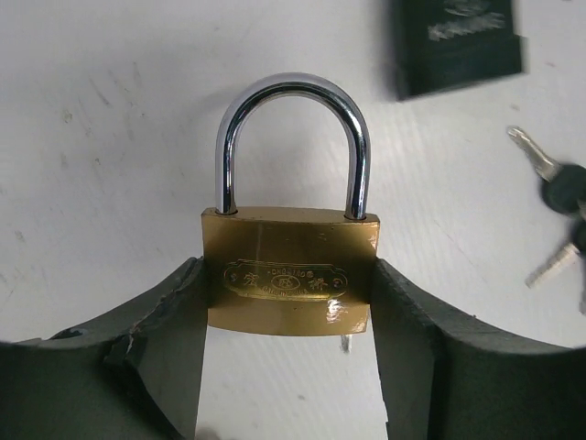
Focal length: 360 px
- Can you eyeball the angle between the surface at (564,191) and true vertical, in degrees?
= 88
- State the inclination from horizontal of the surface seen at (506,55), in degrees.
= 7
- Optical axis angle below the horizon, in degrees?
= 76
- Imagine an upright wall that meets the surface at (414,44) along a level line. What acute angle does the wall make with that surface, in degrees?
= 72
